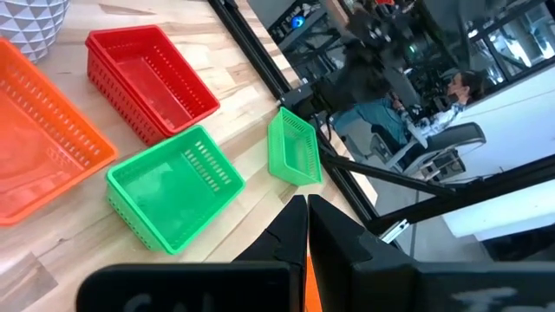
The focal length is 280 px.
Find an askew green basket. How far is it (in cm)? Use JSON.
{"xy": [293, 156], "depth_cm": 66.0}
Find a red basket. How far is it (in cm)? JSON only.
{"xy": [143, 76], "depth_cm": 44.1}
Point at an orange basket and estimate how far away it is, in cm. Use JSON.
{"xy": [56, 150], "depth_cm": 31.1}
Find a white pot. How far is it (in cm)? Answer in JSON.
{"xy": [31, 17], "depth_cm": 27.1}
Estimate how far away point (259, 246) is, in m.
0.066
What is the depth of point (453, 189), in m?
0.639
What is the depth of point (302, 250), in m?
0.064
